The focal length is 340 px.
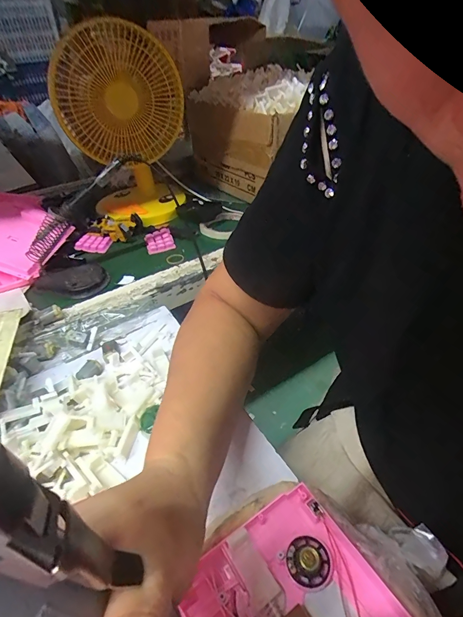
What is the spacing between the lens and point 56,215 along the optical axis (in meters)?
0.512

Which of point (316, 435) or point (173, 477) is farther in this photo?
point (316, 435)

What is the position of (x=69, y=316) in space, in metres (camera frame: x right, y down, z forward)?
(-0.225, 0.011, 0.479)

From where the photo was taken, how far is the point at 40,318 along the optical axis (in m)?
0.460

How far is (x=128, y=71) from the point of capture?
0.635 metres

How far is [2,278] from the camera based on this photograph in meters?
0.545

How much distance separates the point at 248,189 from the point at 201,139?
167mm

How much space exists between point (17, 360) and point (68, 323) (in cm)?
8.1

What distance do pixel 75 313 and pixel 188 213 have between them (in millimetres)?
338

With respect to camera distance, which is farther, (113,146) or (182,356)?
(113,146)

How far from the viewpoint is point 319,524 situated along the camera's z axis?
24.6 centimetres

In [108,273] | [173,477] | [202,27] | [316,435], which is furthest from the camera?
[202,27]

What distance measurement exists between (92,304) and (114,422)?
212 mm

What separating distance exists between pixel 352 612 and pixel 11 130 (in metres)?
1.898

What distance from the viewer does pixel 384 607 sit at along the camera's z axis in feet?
0.685

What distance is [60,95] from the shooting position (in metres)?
0.561

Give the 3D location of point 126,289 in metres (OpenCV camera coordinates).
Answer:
(-0.159, -0.029, 0.523)

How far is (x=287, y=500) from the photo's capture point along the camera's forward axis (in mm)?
259

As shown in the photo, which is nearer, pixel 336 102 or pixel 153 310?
pixel 336 102

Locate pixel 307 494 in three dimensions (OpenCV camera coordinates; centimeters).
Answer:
(5.7, 13.8, 25.7)

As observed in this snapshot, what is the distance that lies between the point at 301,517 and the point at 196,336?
0.165 metres

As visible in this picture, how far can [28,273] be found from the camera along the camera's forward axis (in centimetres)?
54.2

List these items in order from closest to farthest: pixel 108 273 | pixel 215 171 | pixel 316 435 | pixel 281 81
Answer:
pixel 316 435 < pixel 108 273 < pixel 281 81 < pixel 215 171
